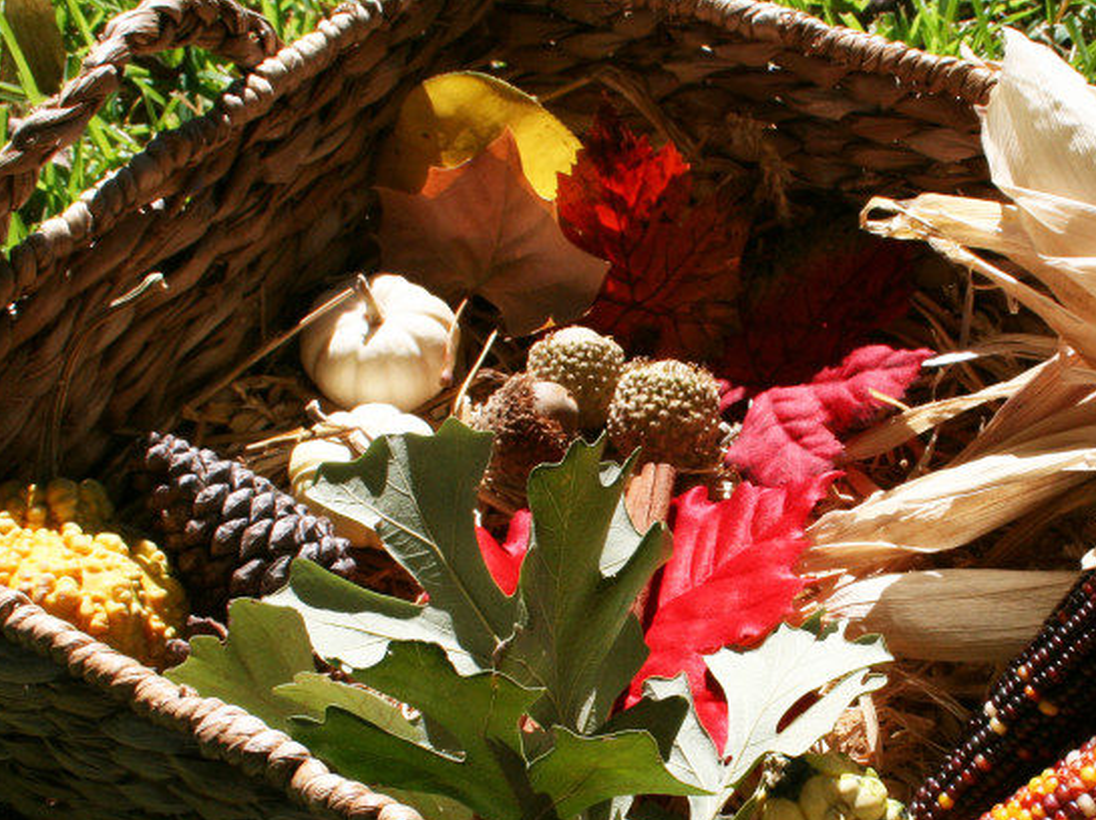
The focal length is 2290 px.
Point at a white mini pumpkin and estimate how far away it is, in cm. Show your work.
Location: (381, 342)
Opposite edges: (302, 344), (459, 342)
Apparent span = √((459 − 302)² + (344 − 342)²) = 157 px
True span ≈ 5.2 cm
Distance = focal length × true span ÷ apparent span = 2290 × 5.2 ÷ 157 = 75.8 cm
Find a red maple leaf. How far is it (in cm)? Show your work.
Location: (706, 581)
Opposite edges: (503, 593), (801, 551)
Apparent span = √((801 − 503)² + (593 − 551)²) = 301 px
True span ≈ 8.7 cm
Distance = focal length × true span ÷ apparent span = 2290 × 8.7 ÷ 301 = 66.2 cm
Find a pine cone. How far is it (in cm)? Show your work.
Location: (228, 523)
Opposite edges: (131, 465), (350, 577)
Apparent span = √((350 − 131)² + (577 − 465)²) = 246 px
True span ≈ 7.5 cm
Distance = focal length × true span ÷ apparent span = 2290 × 7.5 ÷ 246 = 69.8 cm
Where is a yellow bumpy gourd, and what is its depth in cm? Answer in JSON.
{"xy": [83, 565], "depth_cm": 66.0}
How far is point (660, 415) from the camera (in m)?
0.732
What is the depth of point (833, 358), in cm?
77.6
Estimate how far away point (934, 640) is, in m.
0.702
